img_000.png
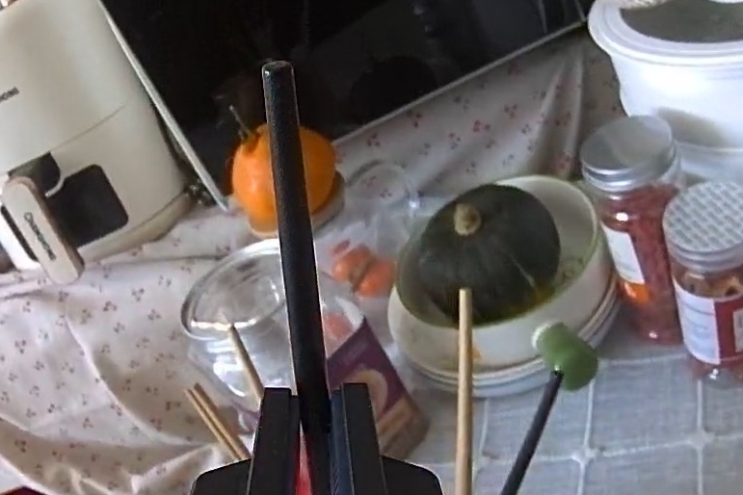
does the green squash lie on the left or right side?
Right

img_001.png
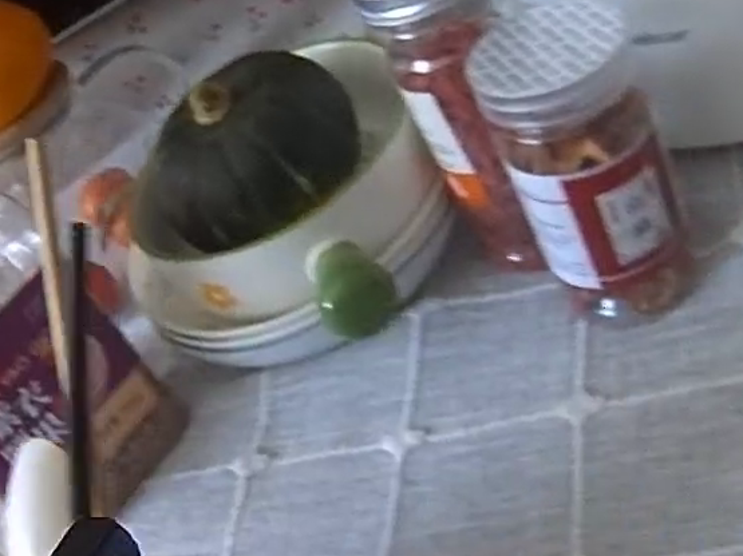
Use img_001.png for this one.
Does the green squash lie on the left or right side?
Left

